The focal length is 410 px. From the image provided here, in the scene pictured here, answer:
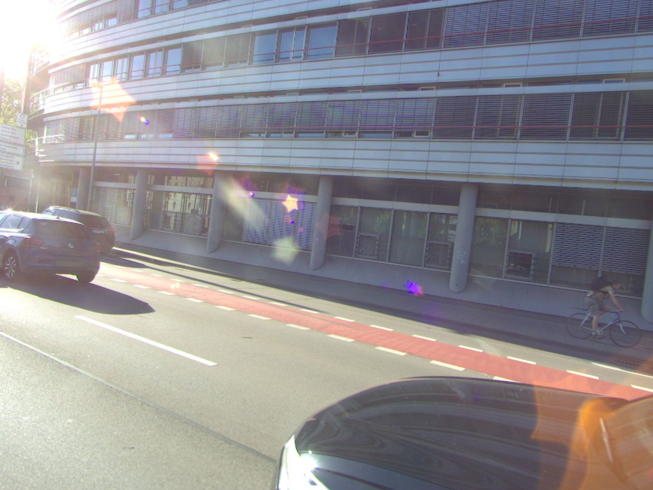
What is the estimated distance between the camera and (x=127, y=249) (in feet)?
72.5

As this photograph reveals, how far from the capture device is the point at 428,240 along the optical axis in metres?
16.5

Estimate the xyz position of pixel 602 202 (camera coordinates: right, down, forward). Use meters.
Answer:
(9.51, -1.39, 14.02)

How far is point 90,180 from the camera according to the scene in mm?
27023

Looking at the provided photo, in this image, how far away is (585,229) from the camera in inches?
553

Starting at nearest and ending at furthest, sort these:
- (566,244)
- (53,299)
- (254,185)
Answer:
(53,299) < (566,244) < (254,185)

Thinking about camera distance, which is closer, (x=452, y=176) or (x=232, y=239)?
(x=452, y=176)

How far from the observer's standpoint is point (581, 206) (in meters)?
14.3

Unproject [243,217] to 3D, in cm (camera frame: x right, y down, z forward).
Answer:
(-423, -134, 2100)

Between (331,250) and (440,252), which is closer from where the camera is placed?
(440,252)

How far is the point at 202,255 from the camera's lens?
20503 mm

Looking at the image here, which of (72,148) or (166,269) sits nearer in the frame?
(166,269)

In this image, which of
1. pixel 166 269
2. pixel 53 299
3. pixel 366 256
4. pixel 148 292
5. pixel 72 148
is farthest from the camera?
pixel 72 148

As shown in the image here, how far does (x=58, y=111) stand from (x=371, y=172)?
23.5m

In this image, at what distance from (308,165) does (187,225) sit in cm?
889

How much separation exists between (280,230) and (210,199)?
5058 mm

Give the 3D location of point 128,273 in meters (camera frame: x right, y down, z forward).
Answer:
(-6.32, 0.89, 13.20)

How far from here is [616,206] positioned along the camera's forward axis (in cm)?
1381

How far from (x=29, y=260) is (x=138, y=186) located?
624 inches

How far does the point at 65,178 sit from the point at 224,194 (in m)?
21.8

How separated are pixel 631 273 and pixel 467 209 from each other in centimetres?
559

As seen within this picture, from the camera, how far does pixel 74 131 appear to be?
2649cm

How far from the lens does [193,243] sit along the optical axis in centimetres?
2151
